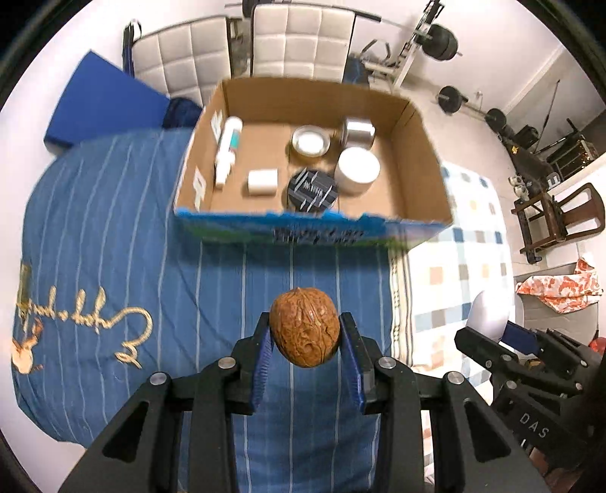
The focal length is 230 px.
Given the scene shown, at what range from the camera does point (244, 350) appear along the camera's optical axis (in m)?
0.082

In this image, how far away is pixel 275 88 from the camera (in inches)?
12.27

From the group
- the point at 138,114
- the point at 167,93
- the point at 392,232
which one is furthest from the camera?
the point at 167,93

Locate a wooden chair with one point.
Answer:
(560, 219)

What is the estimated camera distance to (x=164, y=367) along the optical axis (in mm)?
266

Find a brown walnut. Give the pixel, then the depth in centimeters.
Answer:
(305, 325), 9.9 centimeters

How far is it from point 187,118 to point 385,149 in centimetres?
68.4

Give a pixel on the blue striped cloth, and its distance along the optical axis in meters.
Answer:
[113, 234], 0.295 meters

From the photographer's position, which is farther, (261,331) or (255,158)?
(255,158)

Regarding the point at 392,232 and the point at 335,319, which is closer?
the point at 335,319

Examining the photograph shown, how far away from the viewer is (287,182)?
35.5 centimetres

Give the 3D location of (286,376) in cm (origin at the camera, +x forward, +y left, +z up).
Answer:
(28.9, 2.4, -16.2)

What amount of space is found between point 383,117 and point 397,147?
0.211ft

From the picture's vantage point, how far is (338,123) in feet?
1.258

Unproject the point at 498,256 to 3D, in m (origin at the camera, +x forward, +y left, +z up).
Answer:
(0.384, -0.428, 0.001)

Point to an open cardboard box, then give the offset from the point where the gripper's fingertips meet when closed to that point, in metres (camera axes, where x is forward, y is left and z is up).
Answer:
(416, 132), offset (0.178, -0.182, 0.237)

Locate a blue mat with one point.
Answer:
(103,103)

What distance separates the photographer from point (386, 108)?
13.34 inches

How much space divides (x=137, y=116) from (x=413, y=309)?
89.2cm

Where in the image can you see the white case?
(489,312)

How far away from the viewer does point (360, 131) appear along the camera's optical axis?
324mm

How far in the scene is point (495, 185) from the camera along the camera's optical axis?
4.762ft

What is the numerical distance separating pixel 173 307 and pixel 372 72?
2.247 metres
